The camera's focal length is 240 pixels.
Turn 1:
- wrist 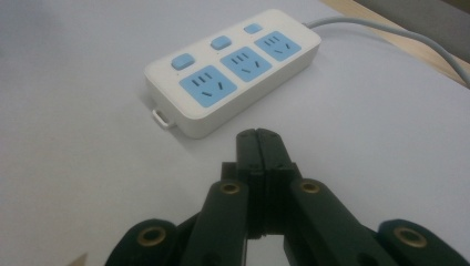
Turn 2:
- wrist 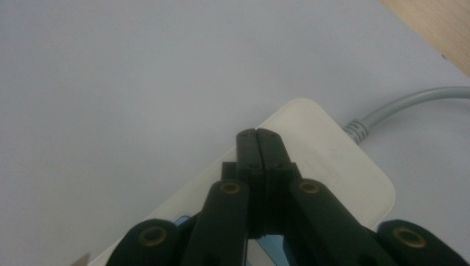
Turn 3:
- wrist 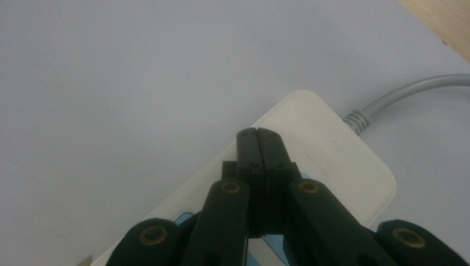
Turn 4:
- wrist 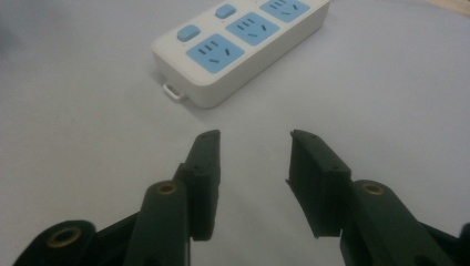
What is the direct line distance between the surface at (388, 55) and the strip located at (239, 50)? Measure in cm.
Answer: Approx. 15.0 centimetres.
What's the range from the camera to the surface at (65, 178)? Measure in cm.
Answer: Approx. 16.7 centimetres.
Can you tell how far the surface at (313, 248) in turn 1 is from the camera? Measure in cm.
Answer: Approx. 5.5 centimetres.
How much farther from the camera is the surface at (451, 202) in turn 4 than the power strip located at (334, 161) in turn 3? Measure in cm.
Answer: 4.0 centimetres.
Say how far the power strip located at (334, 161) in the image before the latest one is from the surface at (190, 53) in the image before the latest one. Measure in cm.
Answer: Approx. 10.9 centimetres.
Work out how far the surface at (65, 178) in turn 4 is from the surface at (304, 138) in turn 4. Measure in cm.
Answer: Approx. 16.5 centimetres.
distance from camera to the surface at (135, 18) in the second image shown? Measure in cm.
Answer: Approx. 16.7 centimetres.
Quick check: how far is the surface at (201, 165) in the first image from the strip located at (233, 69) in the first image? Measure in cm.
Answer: Approx. 8.4 centimetres.
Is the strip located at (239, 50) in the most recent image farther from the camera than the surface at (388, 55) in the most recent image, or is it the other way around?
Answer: The surface at (388, 55) in the most recent image.
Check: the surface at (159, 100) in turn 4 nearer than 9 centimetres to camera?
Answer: No.
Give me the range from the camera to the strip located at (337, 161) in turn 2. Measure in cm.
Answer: Approx. 11.9 centimetres.
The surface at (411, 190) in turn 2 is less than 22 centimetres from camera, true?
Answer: Yes.
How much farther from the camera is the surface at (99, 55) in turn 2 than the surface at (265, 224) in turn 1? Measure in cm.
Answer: 7.8 centimetres.
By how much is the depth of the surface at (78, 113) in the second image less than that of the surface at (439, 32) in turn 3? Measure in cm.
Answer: 4.2 centimetres.
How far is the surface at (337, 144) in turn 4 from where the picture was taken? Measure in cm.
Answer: Approx. 17.9 centimetres.
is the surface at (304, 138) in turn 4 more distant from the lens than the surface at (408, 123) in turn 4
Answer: No.
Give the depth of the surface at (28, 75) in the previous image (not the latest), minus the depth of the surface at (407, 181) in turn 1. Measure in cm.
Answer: -5.3 centimetres.
